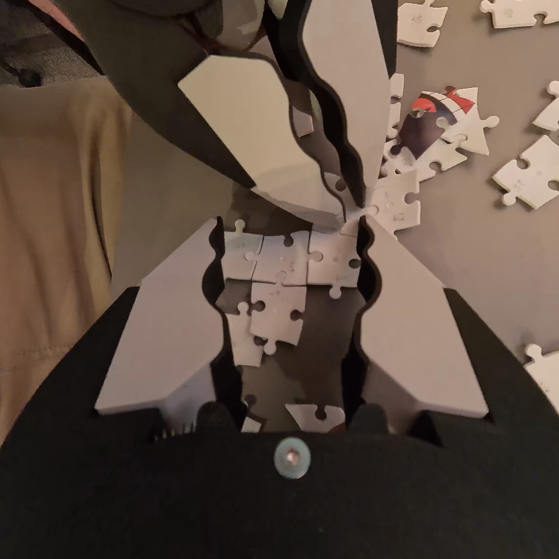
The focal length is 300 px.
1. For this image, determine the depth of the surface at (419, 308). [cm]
The camera is 8.4 cm from the surface at (419, 308).
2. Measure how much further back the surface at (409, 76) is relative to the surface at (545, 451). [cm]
Around 9.2 cm, I think.
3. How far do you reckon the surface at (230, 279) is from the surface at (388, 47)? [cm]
Roughly 12.4 cm in a straight line.
